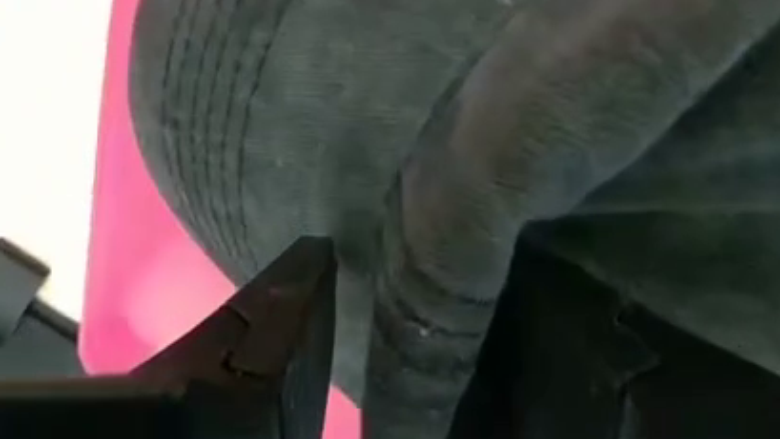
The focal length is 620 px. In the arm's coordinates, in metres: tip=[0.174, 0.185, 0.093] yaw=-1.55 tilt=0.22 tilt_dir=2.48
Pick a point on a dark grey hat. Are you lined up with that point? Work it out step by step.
Dark grey hat: at (563, 14)
Where the gripper would land: (407, 251)
Gap right in the image ~ 0.019 m
Gap up in the image ~ 0.044 m
Image right, in the arm's axes = (cos(yaw), sin(yaw)) = (cos(-1.55), sin(-1.55)) = (0.021, -1.000)
Image up, in the arm's axes = (-sin(yaw), cos(yaw)) = (1.000, 0.021)
Move = gap right * image right + gap up * image up = 0.019 * (0.021, -1.000) + 0.044 * (1.000, 0.021) = (0.044, -0.018) m
Goal = tip + move = (0.174, 0.185) + (0.044, -0.018) = (0.218, 0.167) m
Distance to move = sqrt(0.044**2 + (-0.018)**2) = 0.048 m
Lined up (within 0.02 m)? 0.048 >= 0.02, so no
